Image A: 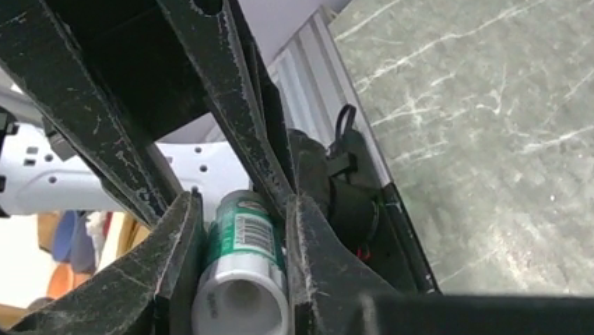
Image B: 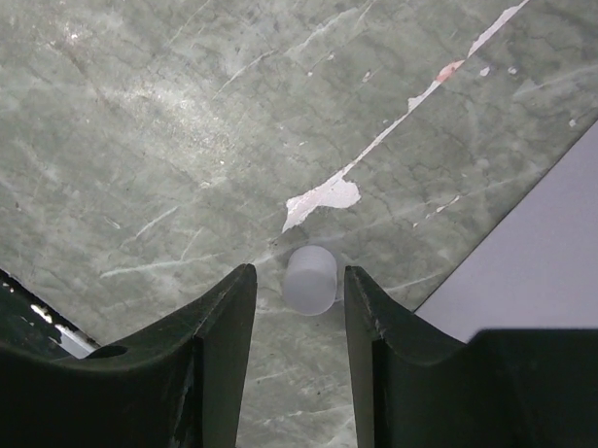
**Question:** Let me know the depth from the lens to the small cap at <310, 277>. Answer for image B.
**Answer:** Approximately 15.2 cm

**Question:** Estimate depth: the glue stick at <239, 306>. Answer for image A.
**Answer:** Approximately 12.2 cm

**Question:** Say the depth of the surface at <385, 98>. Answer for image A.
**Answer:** Approximately 62.7 cm

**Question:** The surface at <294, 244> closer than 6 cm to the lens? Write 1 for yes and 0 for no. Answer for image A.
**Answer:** 0

